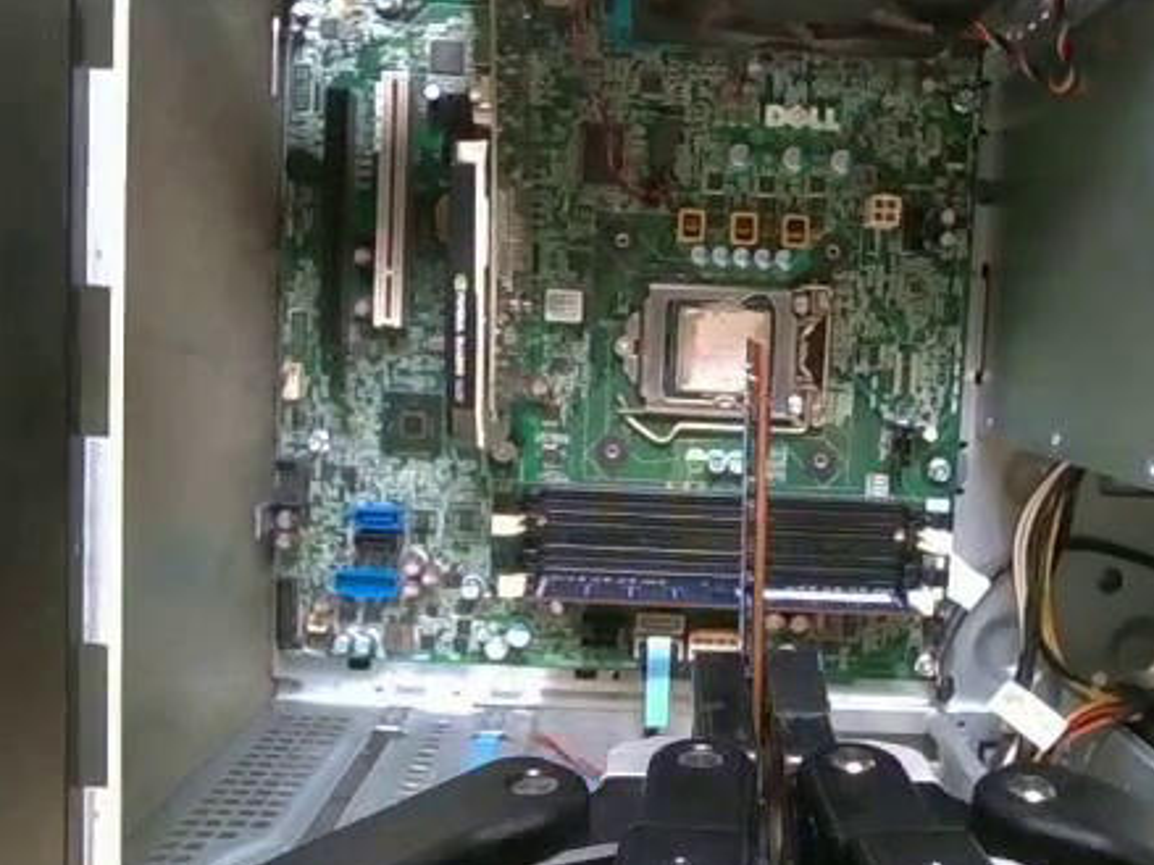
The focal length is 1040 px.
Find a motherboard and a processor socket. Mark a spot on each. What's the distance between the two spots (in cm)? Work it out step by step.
Motherboard: pixel (555, 219), depth ≈ 36.9 cm
Processor socket: pixel (684, 343), depth ≈ 36.8 cm
Gap in the image plane ≈ 6.3 cm
Depth gap = 36.9 − 36.8 = 0.1 cm
Total distance = √(gap in the image plane² + depth gap²) = √(6.3² + 0.1²) = 6.3 cm
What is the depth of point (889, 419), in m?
0.376
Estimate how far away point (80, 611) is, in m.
0.222
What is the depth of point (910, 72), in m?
0.368
